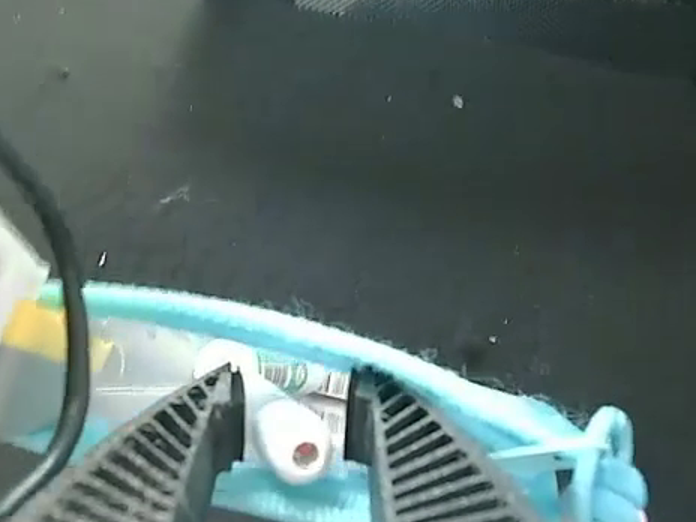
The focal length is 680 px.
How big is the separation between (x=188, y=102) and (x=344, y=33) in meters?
0.110

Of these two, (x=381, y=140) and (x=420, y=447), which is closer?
(x=420, y=447)

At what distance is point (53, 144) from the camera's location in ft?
1.423

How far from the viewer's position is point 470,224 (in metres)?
0.349

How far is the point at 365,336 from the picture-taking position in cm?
32.4

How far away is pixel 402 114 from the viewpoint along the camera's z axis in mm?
395

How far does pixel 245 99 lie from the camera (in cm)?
42.5

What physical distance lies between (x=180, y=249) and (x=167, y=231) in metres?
0.017

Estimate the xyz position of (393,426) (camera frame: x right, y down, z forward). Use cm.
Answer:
(0.7, 2.7, 10.9)

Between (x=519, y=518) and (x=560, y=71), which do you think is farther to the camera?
(x=560, y=71)

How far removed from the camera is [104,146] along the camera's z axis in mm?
425

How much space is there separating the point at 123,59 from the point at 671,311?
0.374 meters

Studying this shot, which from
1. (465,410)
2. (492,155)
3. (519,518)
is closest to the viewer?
(519,518)

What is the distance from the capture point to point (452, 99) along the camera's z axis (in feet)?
1.294

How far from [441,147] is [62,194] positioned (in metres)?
0.230

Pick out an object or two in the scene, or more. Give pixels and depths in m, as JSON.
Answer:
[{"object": "white marker pen", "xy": [285, 440], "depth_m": 0.136}]

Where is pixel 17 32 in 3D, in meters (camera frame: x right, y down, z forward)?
(-0.255, -0.177, 0.510)

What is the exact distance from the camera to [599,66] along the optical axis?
0.390 meters
